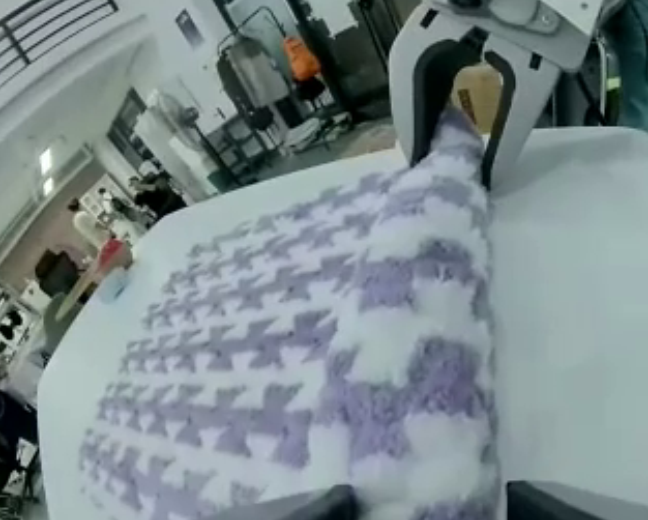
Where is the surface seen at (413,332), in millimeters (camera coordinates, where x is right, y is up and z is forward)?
(34, -28, 117)

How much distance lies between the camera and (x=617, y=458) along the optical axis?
6.2 centimetres

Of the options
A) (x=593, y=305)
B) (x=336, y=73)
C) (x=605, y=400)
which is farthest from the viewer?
(x=336, y=73)

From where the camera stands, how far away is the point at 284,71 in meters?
3.380

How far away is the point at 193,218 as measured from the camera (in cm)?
67.5

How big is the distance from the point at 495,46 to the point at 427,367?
0.189 meters

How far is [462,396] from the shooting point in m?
0.099

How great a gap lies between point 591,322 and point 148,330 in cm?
42.7

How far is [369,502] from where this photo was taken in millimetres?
87

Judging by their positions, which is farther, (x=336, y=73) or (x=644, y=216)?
(x=336, y=73)

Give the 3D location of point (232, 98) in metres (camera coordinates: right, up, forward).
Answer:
(-1.057, 1.782, 3.540)

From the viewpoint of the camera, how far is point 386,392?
0.351 ft

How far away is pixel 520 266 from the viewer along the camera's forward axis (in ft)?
0.500

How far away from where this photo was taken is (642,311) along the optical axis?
0.093 m

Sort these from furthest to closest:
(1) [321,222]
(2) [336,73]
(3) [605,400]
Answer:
1. (2) [336,73]
2. (1) [321,222]
3. (3) [605,400]

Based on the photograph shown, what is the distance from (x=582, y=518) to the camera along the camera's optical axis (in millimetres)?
40

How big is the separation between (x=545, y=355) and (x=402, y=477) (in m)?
0.083

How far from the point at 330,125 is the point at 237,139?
116.4 cm

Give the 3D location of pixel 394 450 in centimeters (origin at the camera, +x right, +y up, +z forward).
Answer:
(2.1, -6.6, 9.3)

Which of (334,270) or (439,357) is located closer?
(439,357)

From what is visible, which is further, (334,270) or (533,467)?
(334,270)

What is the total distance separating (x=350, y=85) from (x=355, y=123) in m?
0.390

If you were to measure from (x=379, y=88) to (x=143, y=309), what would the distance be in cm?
325.9
